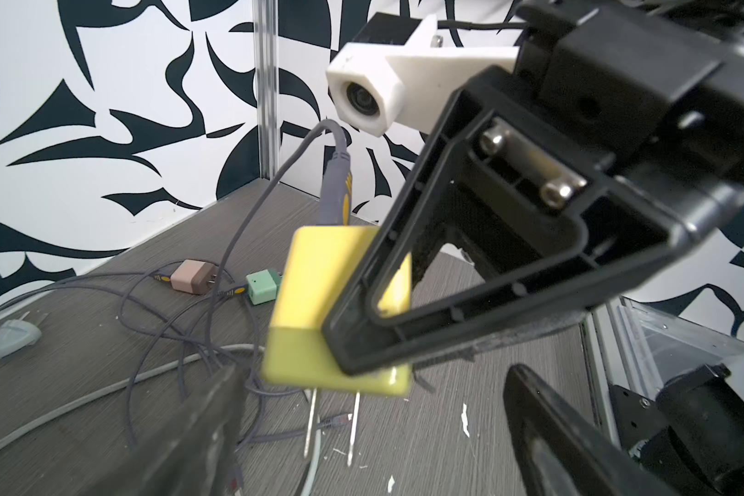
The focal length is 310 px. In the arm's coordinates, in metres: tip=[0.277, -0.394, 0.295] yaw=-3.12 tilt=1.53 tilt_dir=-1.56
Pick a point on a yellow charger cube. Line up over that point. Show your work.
Yellow charger cube: pixel (315, 288)
Spot straight below the gripper: (368, 384)
Gap right in the picture ~ -0.020 m
Gap up in the picture ~ 0.017 m
Picture right, in the arm's axes = (cos(yaw), sin(yaw)) = (cos(-3.12), sin(-3.12)) = (-1.000, -0.022)
Picture up, in the arm's axes = (-sin(yaw), cos(yaw)) = (0.022, -1.000)
Move = gap right * picture right + gap up * picture up = -0.020 * (-1.000, -0.022) + 0.017 * (0.022, -1.000) = (0.020, -0.017) m
Goal = tip + move = (0.277, -0.394) + (0.020, -0.017) = (0.297, -0.411) m
Distance to move = sqrt(0.020**2 + (-0.017)**2) = 0.026 m
Already lined up (within 0.02 m)? 0.026 >= 0.02, so no
